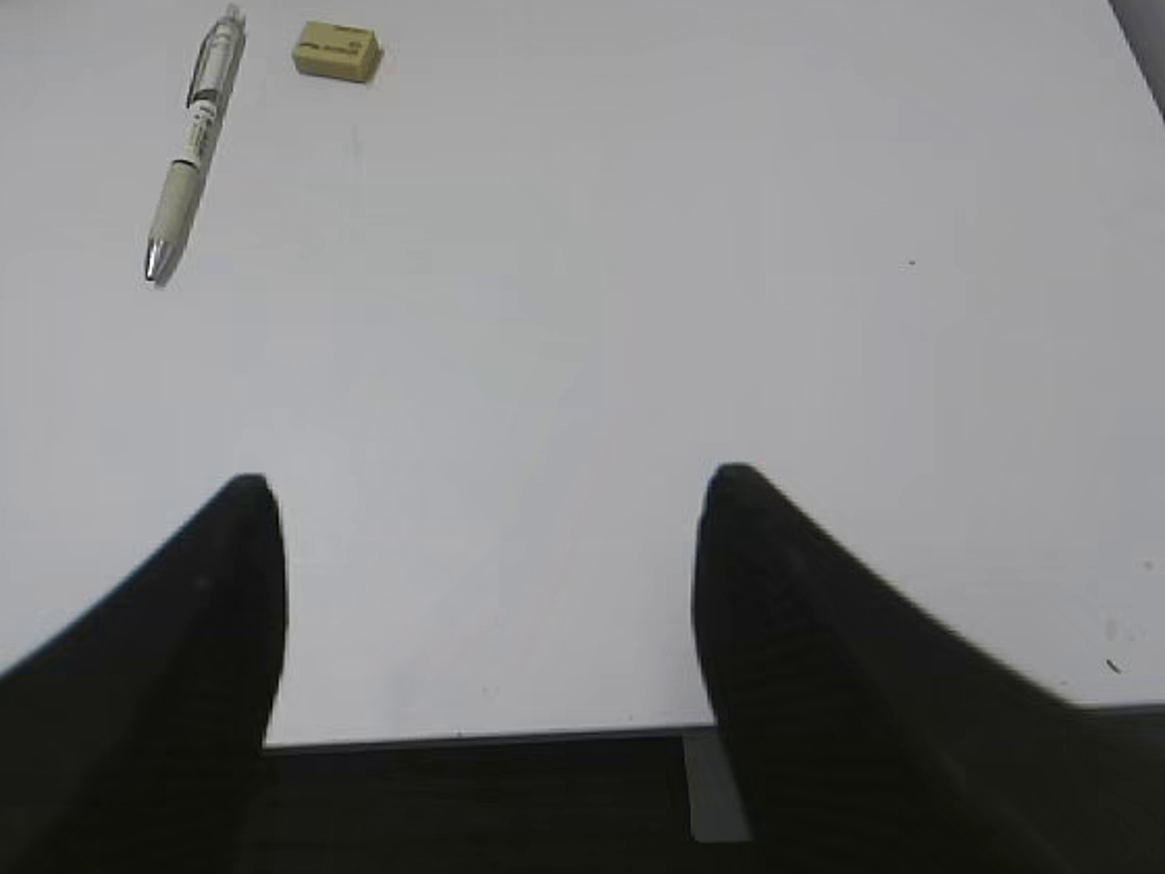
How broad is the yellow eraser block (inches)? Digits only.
0.9
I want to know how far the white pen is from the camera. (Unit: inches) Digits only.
17.5
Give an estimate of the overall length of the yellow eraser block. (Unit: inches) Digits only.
1.4
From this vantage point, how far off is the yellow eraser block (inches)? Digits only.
17.1
